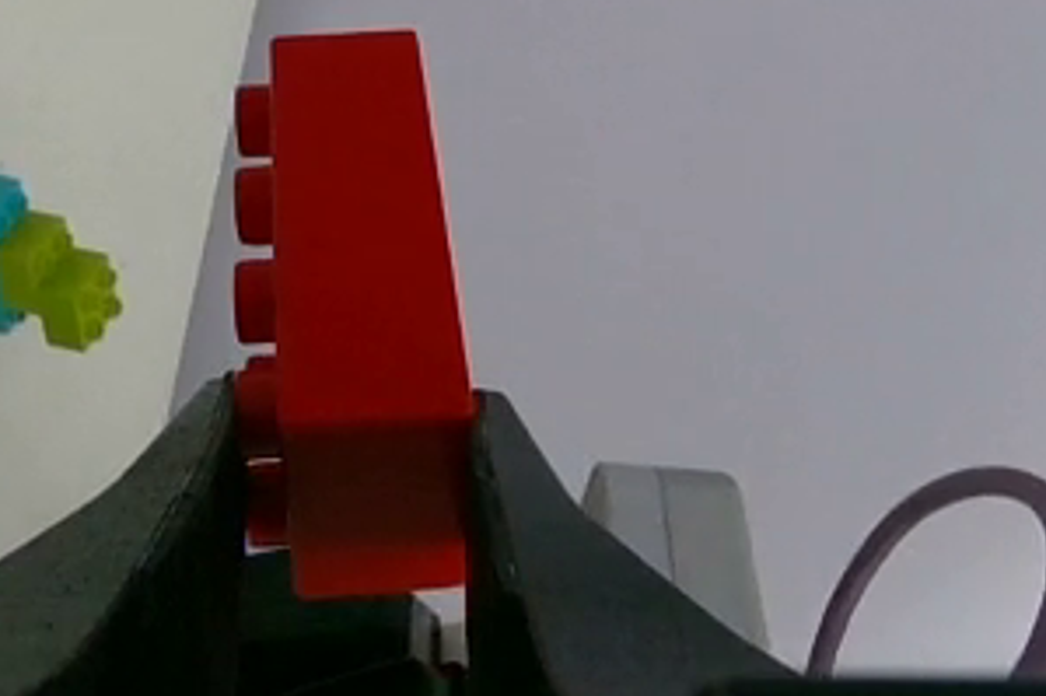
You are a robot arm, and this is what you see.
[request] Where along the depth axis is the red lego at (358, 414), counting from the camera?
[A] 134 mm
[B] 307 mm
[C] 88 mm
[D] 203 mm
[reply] A
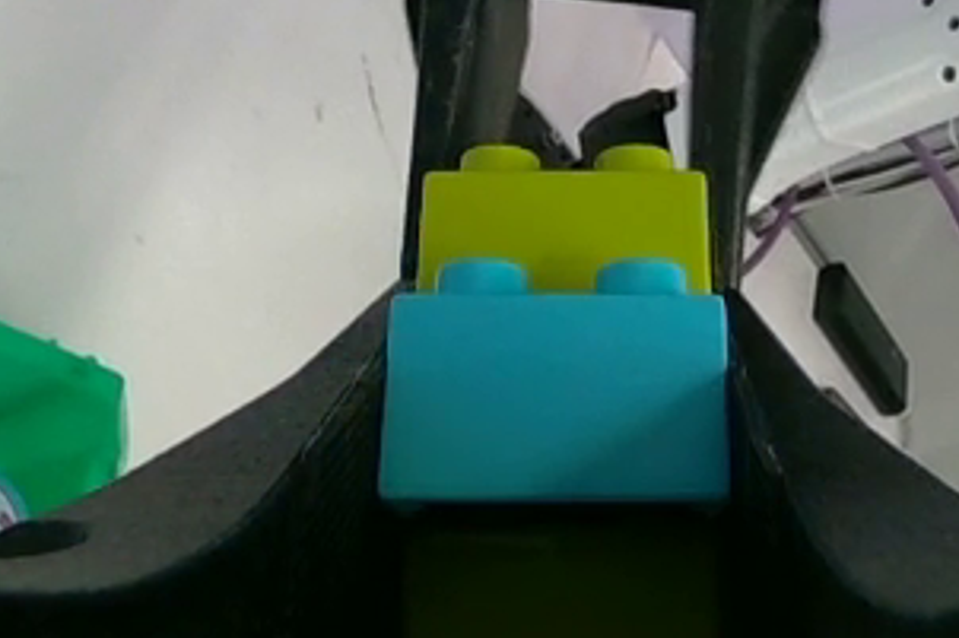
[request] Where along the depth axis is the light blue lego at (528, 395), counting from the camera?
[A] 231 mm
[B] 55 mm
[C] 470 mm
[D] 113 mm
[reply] D
